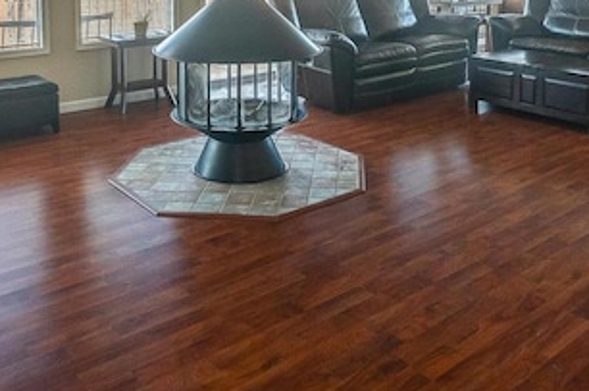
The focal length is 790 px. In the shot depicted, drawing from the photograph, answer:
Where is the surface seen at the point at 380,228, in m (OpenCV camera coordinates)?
(0.46, 0.17, 4.28)

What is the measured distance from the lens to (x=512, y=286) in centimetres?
356

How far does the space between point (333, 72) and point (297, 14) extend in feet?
3.11

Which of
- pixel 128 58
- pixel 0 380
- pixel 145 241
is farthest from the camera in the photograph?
pixel 128 58

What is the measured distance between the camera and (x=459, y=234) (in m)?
4.19

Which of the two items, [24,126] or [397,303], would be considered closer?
[397,303]

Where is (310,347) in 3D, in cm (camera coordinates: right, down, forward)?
(6, 57, 302)

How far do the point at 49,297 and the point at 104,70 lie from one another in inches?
171

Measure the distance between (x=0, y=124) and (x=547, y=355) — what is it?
464 cm

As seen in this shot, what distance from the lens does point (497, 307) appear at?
132 inches

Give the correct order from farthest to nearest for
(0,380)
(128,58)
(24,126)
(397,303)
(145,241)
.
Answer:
(128,58) → (24,126) → (145,241) → (397,303) → (0,380)

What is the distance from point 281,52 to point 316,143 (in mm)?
1235

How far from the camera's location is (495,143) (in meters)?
6.05

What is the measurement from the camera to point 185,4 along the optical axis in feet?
25.4

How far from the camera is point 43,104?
20.6 feet

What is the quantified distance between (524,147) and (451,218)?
181cm

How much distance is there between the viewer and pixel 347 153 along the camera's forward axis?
18.9 ft

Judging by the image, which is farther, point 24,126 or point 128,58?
point 128,58

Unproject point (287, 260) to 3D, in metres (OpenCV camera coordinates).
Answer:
(-0.03, 0.31, 3.85)

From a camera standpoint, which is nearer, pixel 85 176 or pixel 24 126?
pixel 85 176

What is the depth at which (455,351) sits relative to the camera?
2.99 m

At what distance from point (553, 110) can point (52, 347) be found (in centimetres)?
487

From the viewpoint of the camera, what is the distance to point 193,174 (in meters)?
5.20
